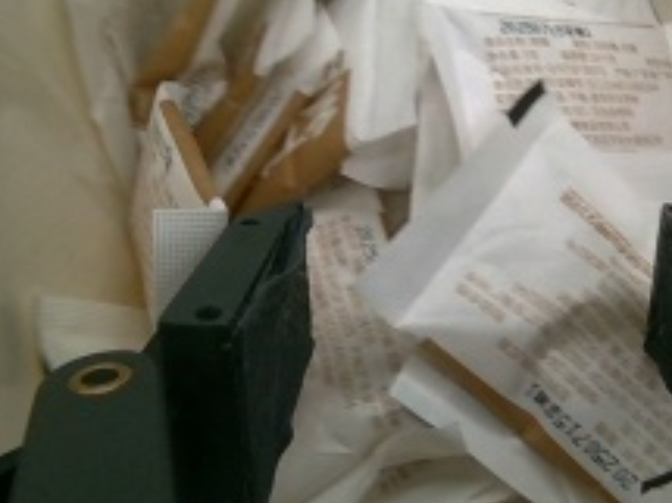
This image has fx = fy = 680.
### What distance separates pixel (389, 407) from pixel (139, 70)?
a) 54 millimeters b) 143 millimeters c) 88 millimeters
c) 88 millimeters

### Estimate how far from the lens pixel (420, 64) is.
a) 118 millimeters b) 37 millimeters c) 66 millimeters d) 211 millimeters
a) 118 millimeters

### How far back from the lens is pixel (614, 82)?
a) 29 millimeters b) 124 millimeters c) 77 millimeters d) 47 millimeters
b) 124 millimeters

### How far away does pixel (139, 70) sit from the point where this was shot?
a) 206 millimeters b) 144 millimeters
b) 144 millimeters

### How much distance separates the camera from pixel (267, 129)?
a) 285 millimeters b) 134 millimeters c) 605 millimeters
b) 134 millimeters

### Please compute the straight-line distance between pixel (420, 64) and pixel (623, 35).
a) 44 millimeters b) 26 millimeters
a) 44 millimeters

